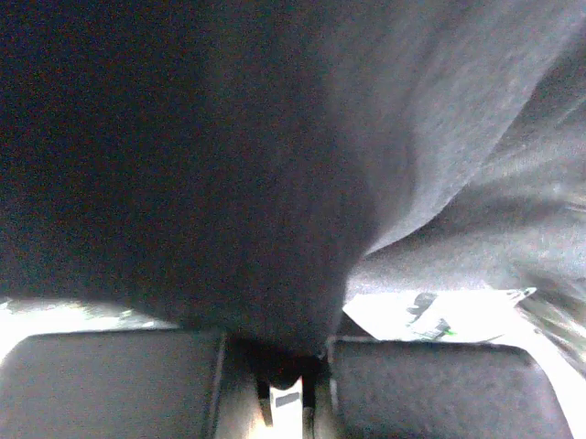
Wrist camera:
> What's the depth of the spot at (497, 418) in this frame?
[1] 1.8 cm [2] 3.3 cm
[2] 3.3 cm
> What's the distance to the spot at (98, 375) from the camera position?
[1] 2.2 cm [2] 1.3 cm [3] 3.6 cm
[3] 3.6 cm
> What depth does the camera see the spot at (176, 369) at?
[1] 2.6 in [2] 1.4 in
[2] 1.4 in
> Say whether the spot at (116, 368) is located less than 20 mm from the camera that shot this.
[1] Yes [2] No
[2] No
